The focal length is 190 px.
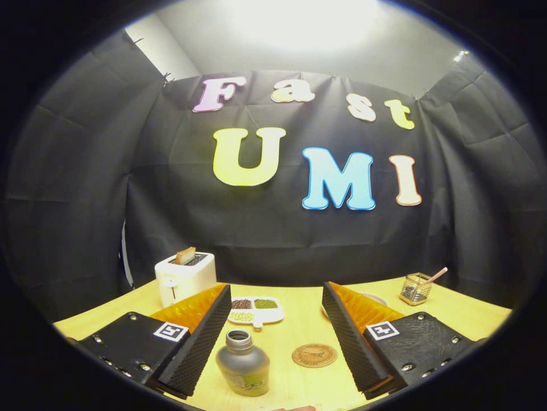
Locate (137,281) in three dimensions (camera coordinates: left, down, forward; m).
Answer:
(0.708, 0.435, 0.697)

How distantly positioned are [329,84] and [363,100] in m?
0.233

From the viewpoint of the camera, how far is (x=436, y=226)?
73.1cm

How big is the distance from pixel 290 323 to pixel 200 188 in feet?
2.165

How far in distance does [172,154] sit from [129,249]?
585mm

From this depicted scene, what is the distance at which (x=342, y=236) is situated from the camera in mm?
723

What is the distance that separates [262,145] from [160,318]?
800 millimetres

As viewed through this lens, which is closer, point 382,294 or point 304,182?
point 382,294

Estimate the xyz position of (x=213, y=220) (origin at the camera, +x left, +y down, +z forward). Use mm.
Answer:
(242, 66, 730)

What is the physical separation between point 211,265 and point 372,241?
653mm

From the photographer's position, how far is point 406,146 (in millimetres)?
801

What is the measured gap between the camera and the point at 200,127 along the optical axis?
79.6 centimetres

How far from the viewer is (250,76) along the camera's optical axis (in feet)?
2.844

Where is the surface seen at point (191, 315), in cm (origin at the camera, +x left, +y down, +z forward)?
(5.0, 7.5, 8.6)

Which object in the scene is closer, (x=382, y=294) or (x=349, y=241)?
(x=382, y=294)

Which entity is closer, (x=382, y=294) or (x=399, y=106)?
(x=382, y=294)

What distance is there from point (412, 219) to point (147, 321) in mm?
1017

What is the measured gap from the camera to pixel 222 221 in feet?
2.393

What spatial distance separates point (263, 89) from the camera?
2.776 feet

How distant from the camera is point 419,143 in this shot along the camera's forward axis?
0.810 m

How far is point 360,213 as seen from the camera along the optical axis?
739 millimetres
